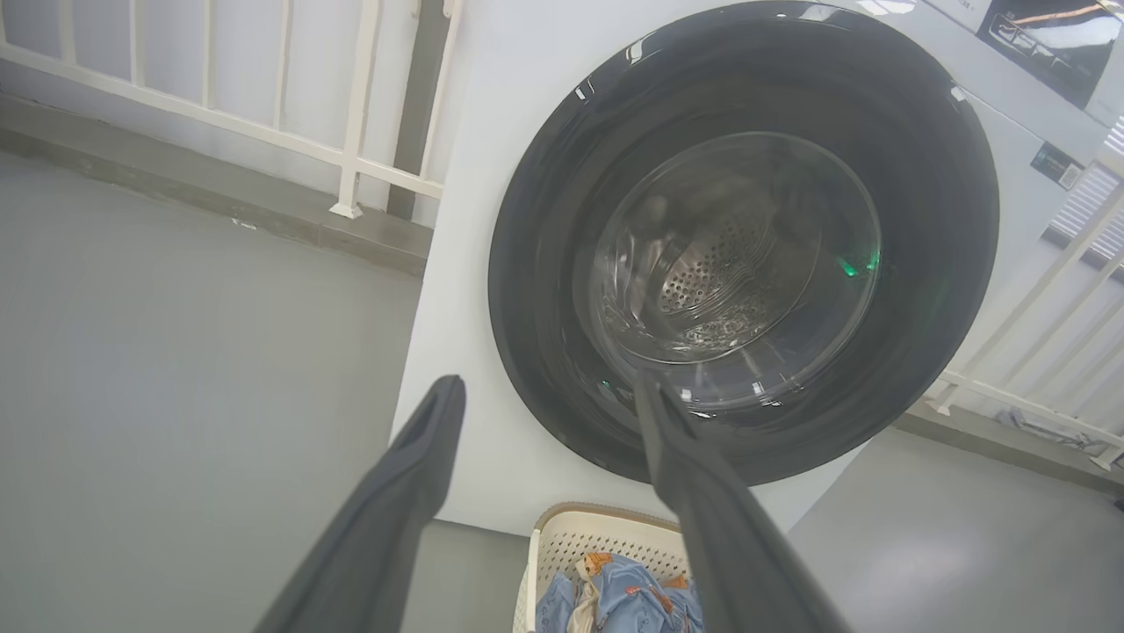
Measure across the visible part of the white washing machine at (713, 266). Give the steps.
Real span ≈ 62.6 cm
Edges: (427, 266), (1014, 266)
Span in the image = 1014 - 427 = 587 px
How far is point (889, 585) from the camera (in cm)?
84.8
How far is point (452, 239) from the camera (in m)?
0.408
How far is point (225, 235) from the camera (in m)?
1.081
